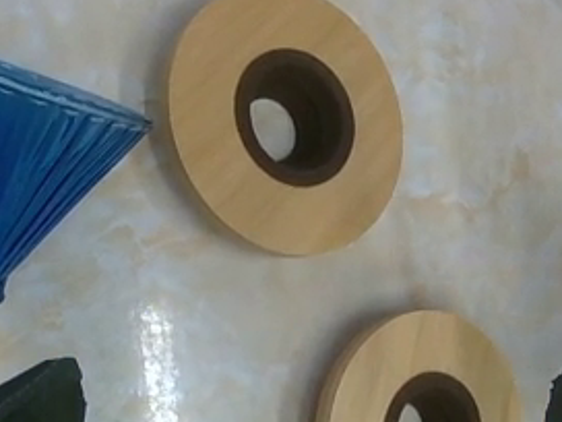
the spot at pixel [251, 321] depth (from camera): 14 inches.
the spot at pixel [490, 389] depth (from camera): 15 inches.
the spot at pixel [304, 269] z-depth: 15 inches.
